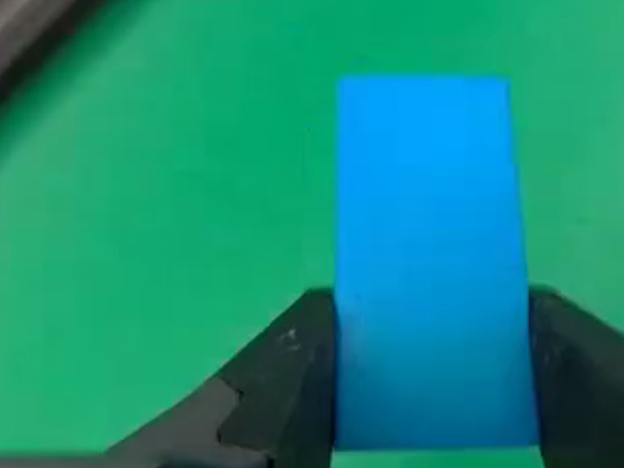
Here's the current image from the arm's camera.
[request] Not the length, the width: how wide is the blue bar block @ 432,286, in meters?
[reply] 0.030 m.
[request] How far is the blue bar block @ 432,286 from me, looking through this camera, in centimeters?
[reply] 10.5 cm.
